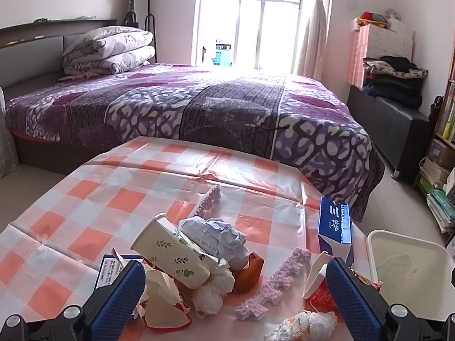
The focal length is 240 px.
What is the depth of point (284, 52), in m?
2.195
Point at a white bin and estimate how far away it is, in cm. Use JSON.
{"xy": [413, 269], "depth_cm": 38.9}
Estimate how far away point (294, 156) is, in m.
0.588
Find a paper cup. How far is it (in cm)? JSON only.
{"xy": [159, 242], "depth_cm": 21.3}
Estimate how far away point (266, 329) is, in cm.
23.3
